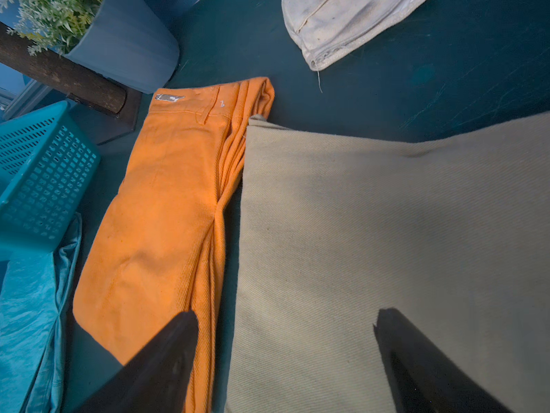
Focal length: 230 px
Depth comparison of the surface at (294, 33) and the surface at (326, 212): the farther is the surface at (294, 33).
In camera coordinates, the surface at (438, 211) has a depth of 6.1 inches.
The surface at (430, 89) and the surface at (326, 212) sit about 5.2 inches from each other.
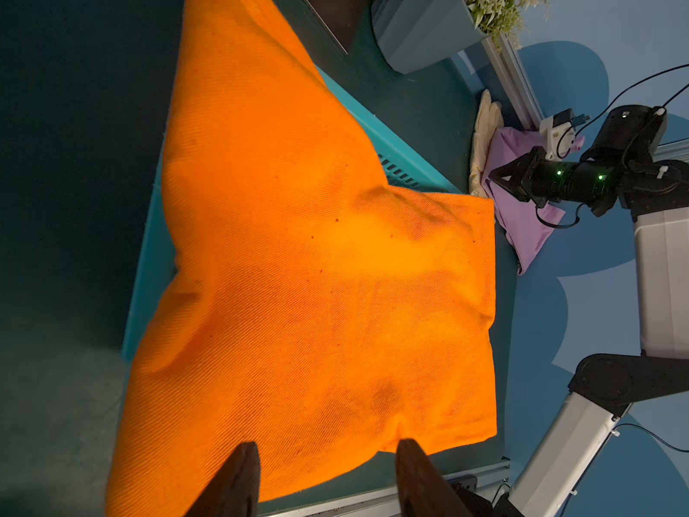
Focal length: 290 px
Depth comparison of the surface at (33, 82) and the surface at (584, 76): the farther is the surface at (584, 76).
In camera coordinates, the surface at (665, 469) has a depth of 23.0 inches.
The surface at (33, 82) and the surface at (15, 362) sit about 6.7 inches from each other.
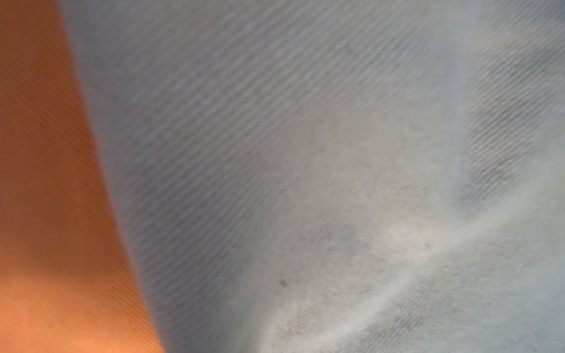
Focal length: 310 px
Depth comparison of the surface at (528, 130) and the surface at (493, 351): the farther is the surface at (493, 351).
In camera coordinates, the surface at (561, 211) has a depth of 4.5 inches.
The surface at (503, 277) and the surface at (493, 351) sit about 1.1 inches from each other.
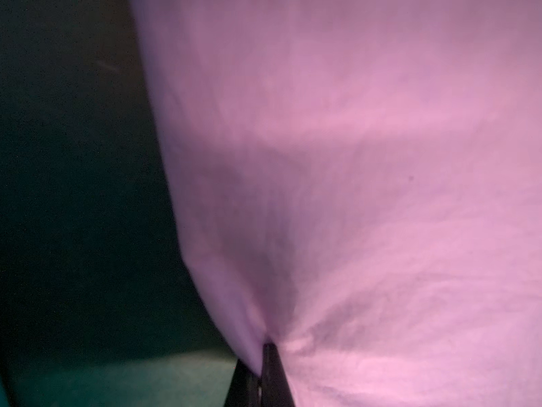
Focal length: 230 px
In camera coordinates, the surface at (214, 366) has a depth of 3.8 inches.
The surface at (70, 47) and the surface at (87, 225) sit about 1.8 inches from each other.
